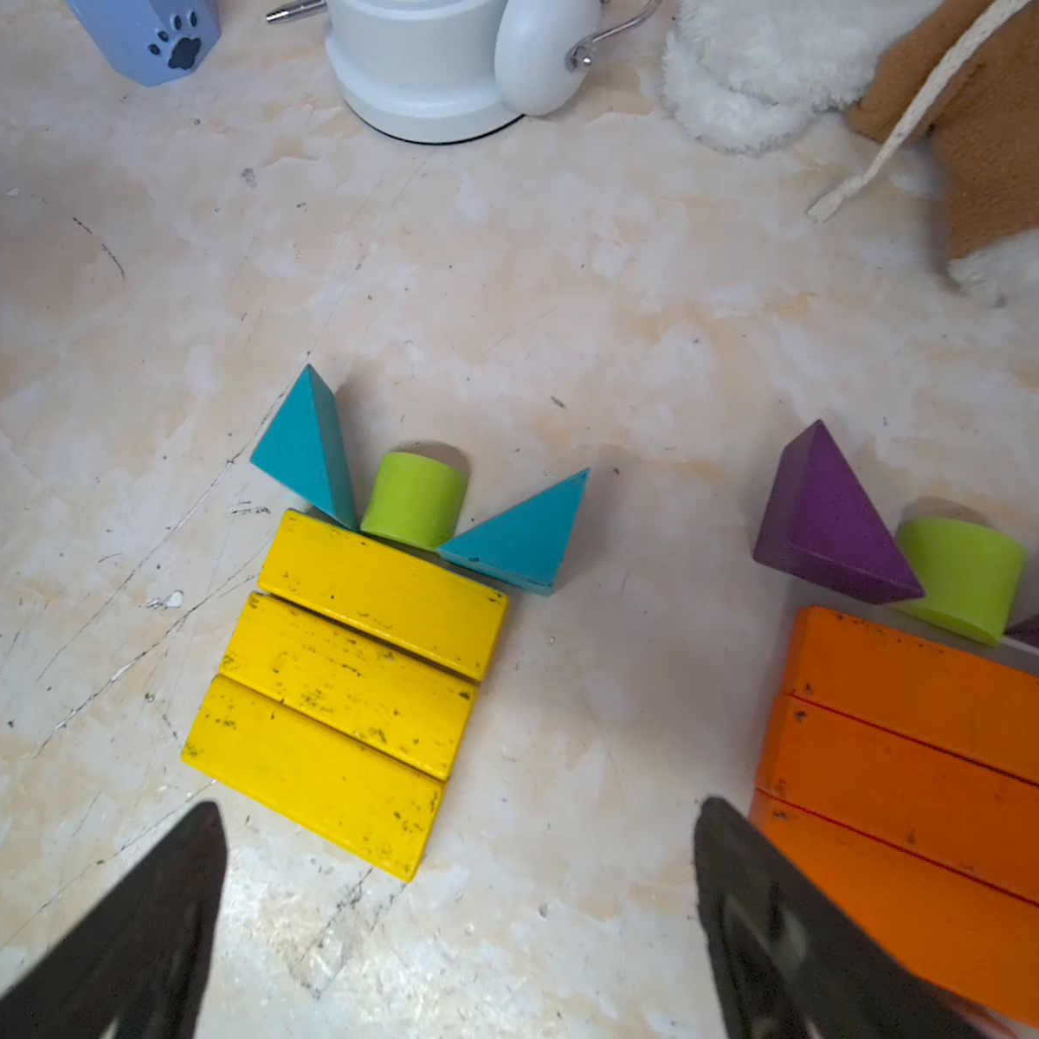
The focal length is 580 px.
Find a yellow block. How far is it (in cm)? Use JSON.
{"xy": [339, 788], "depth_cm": 19.6}
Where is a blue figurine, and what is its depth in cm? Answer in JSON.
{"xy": [155, 37], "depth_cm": 27.5}
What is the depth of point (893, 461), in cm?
21.0
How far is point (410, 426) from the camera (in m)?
0.237
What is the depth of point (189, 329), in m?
0.261
